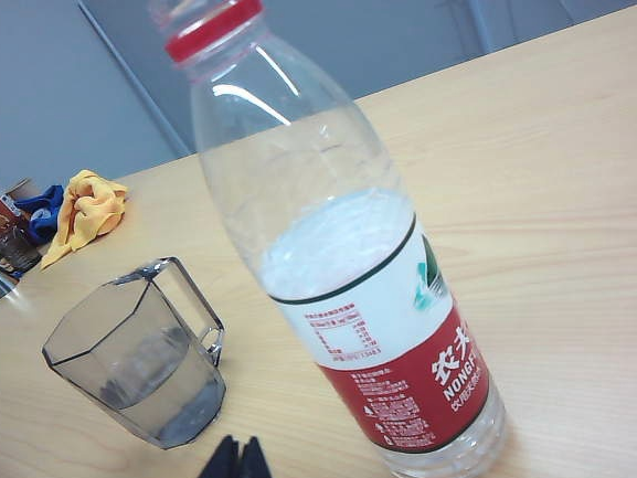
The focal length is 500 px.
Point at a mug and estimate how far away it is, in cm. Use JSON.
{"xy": [141, 358], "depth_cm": 30.0}
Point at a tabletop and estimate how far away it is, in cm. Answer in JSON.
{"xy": [549, 199], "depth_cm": 34.7}
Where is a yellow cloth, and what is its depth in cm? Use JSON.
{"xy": [88, 211], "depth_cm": 83.5}
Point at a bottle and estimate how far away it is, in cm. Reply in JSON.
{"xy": [350, 266], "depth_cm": 16.0}
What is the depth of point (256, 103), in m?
0.15
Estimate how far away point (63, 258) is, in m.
0.85
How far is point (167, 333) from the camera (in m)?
0.31
